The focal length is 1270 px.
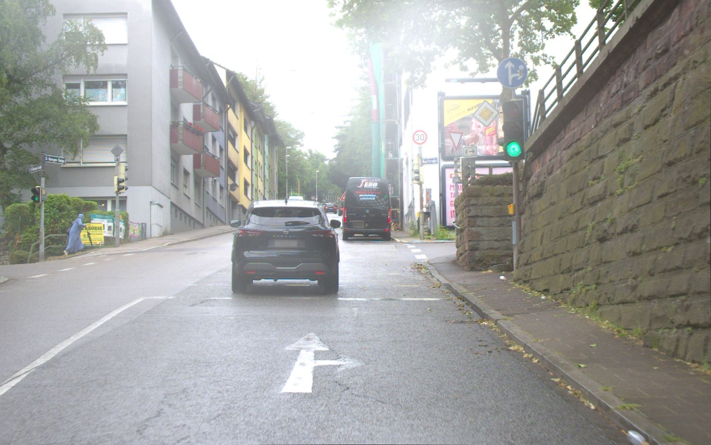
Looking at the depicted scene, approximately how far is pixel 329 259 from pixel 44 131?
117 feet

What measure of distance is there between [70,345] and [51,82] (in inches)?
1669

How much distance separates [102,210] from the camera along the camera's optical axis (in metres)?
49.2

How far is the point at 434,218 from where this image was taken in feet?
173

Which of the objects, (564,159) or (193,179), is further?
(193,179)

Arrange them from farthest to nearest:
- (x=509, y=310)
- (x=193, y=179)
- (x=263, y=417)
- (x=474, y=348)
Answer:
(x=193, y=179) → (x=509, y=310) → (x=474, y=348) → (x=263, y=417)

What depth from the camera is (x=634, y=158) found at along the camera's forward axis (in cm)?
1500

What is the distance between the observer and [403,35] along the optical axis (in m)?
32.5

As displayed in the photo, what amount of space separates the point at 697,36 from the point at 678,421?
5982 millimetres

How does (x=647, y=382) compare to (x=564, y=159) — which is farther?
(x=564, y=159)

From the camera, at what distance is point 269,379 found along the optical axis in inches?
436

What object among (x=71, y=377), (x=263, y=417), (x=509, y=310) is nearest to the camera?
(x=263, y=417)

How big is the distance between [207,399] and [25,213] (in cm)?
4179

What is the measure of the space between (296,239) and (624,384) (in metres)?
10.8

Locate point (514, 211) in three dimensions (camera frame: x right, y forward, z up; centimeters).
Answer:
(357, 2812, 14)

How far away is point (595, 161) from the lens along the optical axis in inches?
704

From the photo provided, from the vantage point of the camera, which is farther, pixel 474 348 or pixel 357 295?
pixel 357 295

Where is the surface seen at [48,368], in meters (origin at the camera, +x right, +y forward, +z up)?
(-2.85, 11.90, -1.39)

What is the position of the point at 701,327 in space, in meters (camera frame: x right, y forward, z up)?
(3.08, 11.22, -0.96)

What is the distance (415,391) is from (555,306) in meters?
7.22

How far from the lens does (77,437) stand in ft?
27.3

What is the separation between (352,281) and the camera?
24.8 m

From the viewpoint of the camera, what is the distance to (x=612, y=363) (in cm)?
1185
